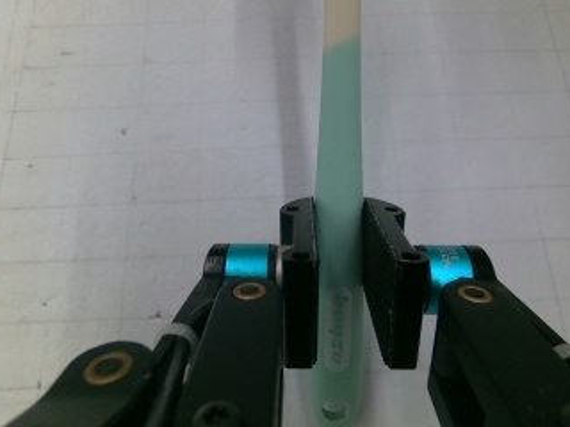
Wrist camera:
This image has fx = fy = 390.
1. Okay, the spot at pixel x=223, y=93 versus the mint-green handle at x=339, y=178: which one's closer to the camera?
mint-green handle at x=339, y=178
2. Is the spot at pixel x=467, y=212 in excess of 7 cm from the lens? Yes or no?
yes
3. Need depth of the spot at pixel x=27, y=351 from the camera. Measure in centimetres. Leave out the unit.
12.5
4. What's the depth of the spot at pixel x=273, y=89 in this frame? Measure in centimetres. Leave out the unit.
15.0
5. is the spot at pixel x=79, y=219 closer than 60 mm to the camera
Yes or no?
no
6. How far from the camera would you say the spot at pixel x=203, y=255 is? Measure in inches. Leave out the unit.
5.2
